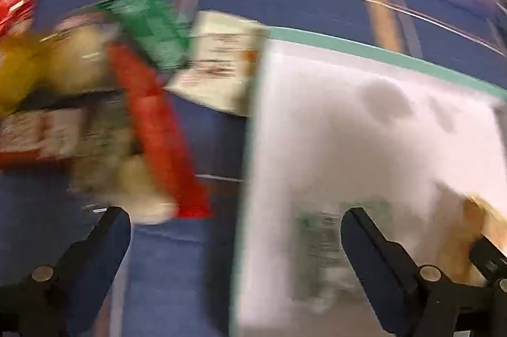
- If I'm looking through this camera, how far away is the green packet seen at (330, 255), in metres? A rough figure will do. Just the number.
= 0.19
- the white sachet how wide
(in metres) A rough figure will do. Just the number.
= 0.05
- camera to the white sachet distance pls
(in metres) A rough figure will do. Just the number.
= 0.23
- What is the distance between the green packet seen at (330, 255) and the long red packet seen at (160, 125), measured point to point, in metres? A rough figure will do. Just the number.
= 0.14
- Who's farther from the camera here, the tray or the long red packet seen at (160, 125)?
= tray
